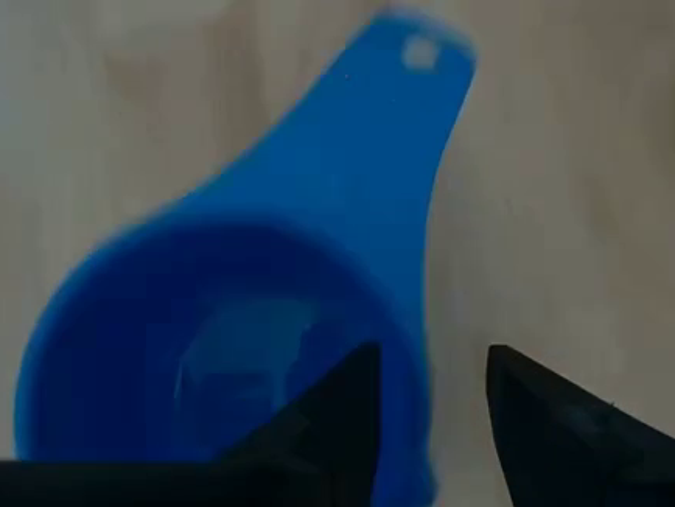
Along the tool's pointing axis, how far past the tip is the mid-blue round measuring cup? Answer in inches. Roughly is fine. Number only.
1
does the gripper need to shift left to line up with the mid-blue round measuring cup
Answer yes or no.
Yes
